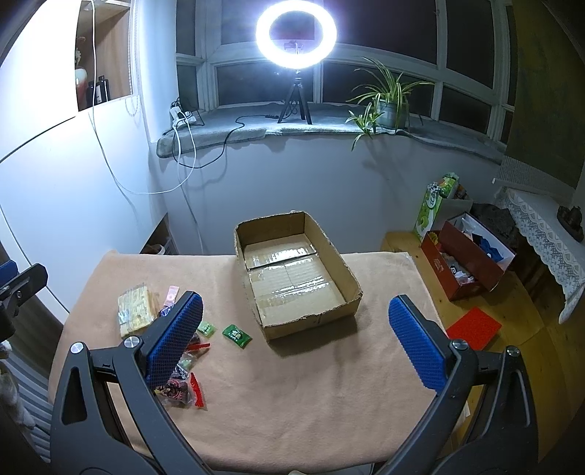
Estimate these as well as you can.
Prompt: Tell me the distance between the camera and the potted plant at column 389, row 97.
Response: 25.3 inches

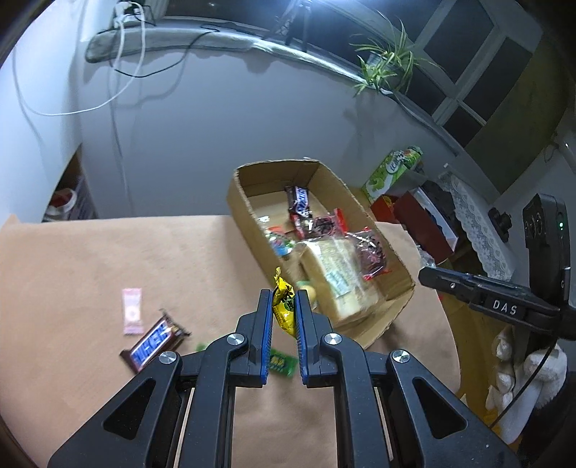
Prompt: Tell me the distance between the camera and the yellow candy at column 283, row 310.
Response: 4.8 inches

